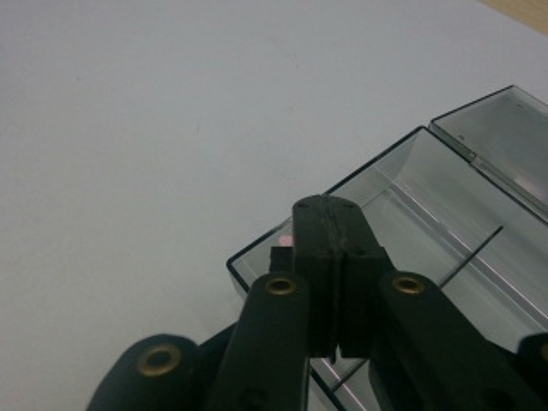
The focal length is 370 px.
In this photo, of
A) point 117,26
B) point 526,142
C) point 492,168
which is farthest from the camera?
point 117,26

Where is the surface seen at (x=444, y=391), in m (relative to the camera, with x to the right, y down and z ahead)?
(0.023, 0.025, 0.049)

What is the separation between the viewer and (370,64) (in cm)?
28.8

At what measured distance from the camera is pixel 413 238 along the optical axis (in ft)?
0.667

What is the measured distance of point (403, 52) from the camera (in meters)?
0.296

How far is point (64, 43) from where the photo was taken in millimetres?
298

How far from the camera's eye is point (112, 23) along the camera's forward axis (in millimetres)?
314

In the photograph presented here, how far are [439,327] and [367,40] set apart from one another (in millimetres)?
294

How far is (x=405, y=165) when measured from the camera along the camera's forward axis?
0.703ft

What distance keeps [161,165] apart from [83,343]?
0.107 m

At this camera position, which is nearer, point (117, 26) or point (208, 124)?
point (208, 124)

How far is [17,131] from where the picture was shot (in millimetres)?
247

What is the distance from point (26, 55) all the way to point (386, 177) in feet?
0.925

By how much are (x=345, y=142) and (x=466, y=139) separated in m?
0.073

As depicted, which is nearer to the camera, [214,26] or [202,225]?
[202,225]

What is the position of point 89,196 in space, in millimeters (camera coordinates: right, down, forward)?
(-107, -5, 220)

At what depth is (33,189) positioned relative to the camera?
0.729ft

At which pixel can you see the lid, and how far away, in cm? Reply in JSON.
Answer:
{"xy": [545, 163], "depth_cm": 23.4}
